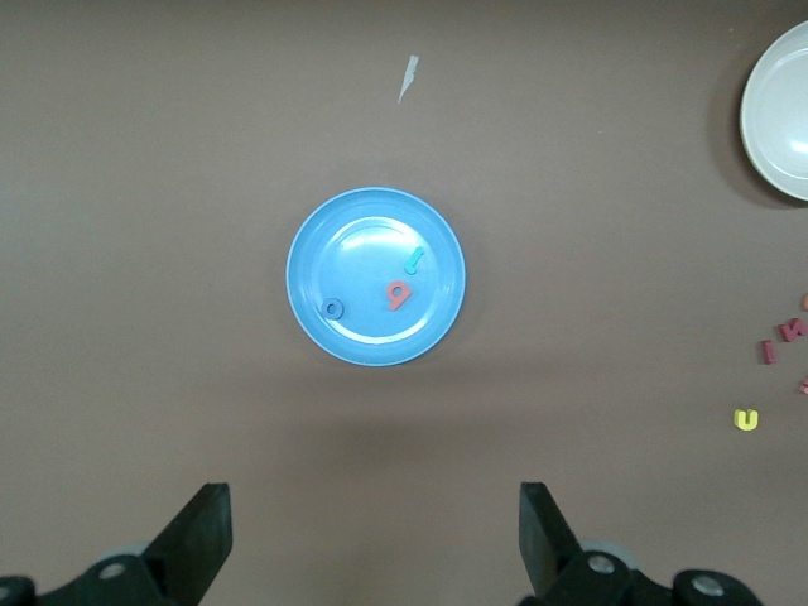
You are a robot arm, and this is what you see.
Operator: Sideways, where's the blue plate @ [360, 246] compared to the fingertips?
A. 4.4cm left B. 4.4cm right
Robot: A. 4.4cm left
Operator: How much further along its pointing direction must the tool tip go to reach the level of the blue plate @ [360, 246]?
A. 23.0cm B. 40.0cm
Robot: B. 40.0cm
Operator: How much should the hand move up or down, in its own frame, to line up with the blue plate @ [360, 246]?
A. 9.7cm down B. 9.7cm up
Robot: B. 9.7cm up
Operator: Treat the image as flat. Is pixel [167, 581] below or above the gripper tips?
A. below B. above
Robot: A. below
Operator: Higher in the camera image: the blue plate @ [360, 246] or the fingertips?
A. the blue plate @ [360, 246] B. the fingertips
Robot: A. the blue plate @ [360, 246]
